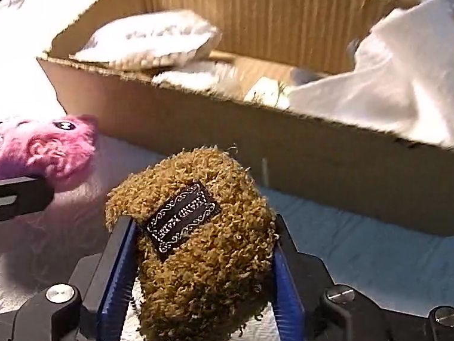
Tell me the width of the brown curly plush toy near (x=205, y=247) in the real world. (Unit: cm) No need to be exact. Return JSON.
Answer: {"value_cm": 4}
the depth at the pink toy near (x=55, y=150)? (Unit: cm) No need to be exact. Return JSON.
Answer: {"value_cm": 17}
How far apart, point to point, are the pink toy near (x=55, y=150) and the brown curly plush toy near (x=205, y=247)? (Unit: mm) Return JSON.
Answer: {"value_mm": 98}
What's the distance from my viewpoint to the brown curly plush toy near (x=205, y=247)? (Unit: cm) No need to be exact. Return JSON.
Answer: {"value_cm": 10}
